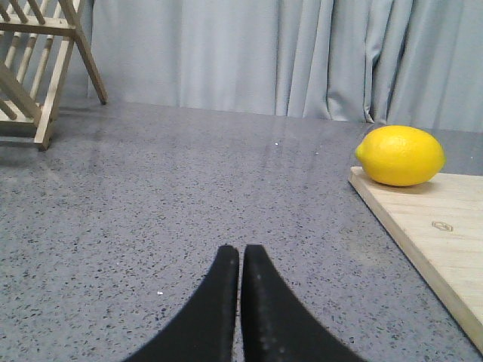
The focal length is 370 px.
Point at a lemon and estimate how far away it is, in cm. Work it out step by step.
Location: (398, 154)
Edge pixels: (400, 125), (400, 185)
Span in the image = 185 − 125 = 60 px
Actual span ≈ 6.3 cm
Distance from the camera = focal length × actual span ÷ span in the image = 370 × 6.3 ÷ 60 = 38.9 cm
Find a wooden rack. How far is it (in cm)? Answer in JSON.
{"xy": [23, 112], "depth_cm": 44.1}
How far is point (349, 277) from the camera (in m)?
0.279
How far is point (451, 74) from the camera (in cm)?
78.3
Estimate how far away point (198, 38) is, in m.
0.742
